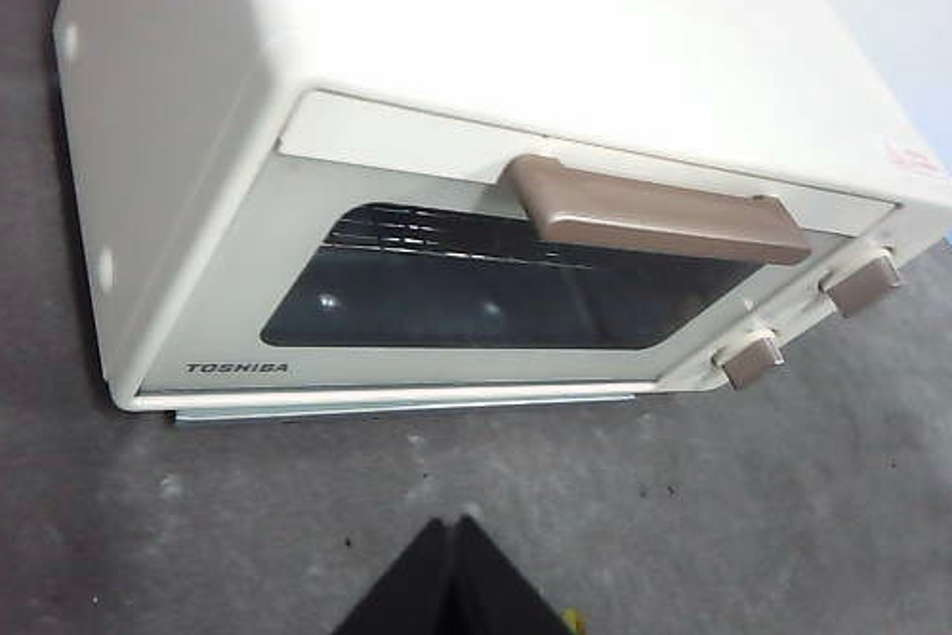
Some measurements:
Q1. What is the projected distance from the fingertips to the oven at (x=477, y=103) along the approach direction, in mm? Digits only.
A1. 142

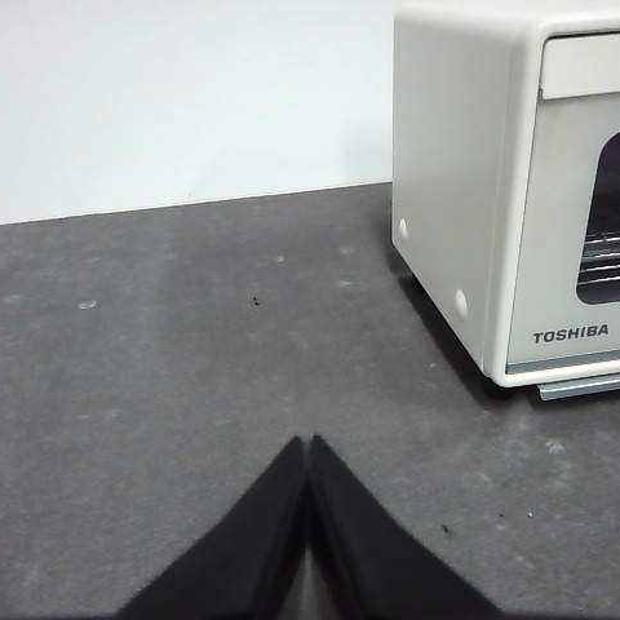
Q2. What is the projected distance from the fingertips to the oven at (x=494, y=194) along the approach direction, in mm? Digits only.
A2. 179

